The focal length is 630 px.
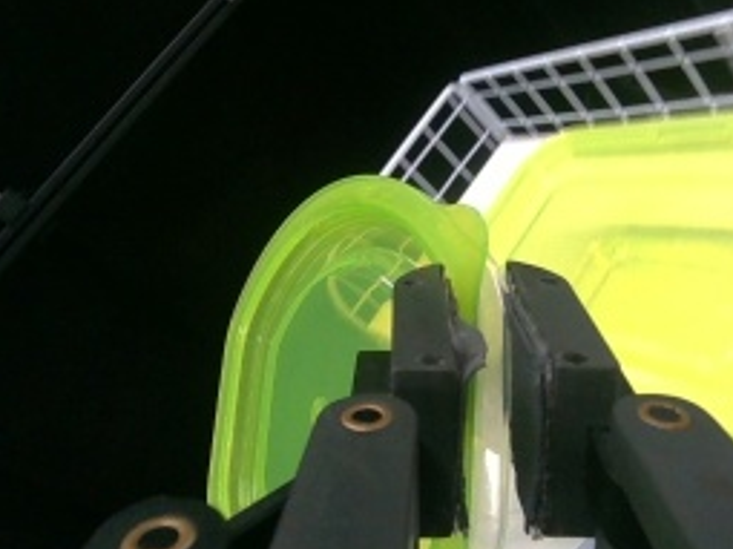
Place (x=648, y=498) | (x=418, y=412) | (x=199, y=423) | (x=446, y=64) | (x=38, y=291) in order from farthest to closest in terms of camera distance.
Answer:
(x=446, y=64), (x=199, y=423), (x=38, y=291), (x=418, y=412), (x=648, y=498)

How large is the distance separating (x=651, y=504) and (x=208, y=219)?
1.20m

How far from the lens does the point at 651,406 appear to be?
7.2cm

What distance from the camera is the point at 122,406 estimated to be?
1188 millimetres

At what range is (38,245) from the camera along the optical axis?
1.07 meters

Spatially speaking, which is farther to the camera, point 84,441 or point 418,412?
point 84,441

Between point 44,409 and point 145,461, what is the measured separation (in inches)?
8.13

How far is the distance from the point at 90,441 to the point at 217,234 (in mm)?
438

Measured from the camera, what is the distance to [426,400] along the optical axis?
0.08 meters

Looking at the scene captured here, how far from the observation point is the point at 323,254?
192mm

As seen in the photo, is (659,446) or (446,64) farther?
(446,64)

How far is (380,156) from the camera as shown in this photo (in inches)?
53.23

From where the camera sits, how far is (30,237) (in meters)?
1.05

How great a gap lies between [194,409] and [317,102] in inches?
25.80

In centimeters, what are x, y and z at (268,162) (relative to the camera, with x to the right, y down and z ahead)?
(-18.7, -21.9, 124.5)

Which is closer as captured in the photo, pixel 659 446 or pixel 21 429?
pixel 659 446

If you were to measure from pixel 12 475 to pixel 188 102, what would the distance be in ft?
2.34

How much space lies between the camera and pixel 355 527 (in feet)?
0.19

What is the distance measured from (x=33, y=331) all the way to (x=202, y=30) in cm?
59.5

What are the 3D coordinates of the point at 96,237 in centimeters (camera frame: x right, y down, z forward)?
(-45.9, -6.4, 111.4)

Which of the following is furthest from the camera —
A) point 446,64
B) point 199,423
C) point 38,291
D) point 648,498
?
point 446,64

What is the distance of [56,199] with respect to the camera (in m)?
1.06

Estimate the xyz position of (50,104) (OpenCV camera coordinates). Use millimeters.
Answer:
(-511, -276, 1064)
